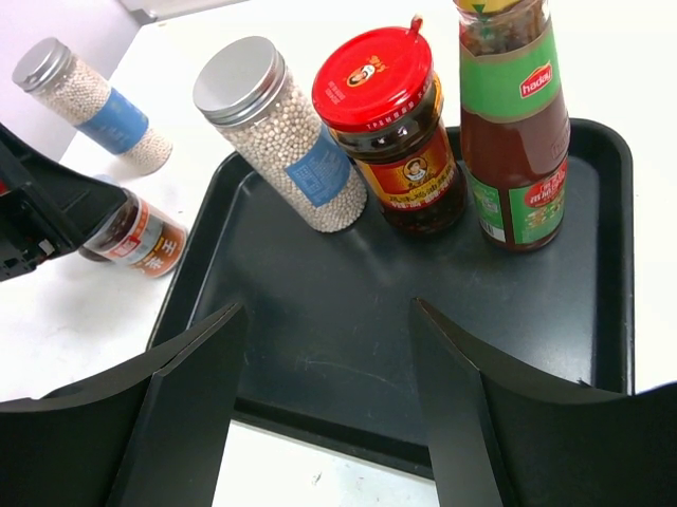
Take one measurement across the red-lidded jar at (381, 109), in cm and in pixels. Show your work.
Actual size ≈ 13.5 cm
Opposite edges: (359, 36), (420, 233)
Size in pixels = sqrt((420 - 359)^2 + (233 - 36)^2) = 206 px
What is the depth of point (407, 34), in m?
0.211
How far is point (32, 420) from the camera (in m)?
0.048
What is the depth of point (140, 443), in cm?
7.2
